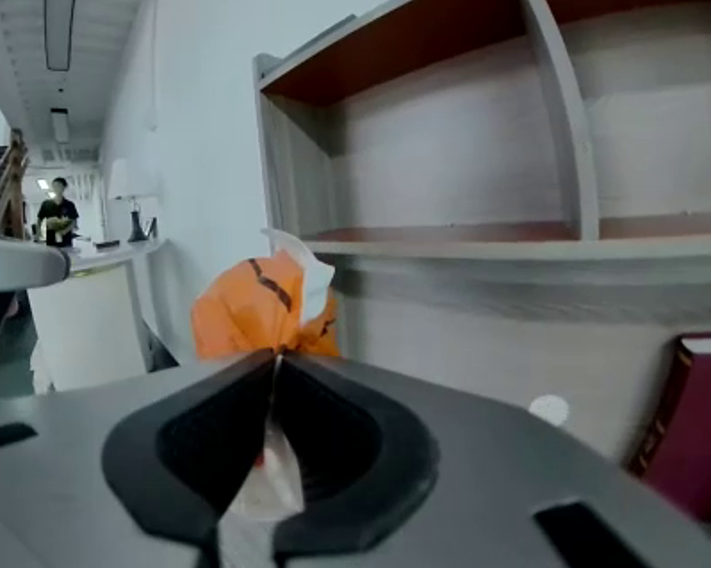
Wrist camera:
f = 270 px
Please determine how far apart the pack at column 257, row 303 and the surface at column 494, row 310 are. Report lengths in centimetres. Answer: about 29.5 centimetres
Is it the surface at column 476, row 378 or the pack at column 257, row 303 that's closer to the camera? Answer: the pack at column 257, row 303
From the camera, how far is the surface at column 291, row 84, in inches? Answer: about 10.7 inches
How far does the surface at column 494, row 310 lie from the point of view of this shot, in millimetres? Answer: about 325 millimetres
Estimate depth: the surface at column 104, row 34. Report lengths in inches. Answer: about 37.5 inches
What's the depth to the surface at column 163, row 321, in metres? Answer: about 1.279 metres
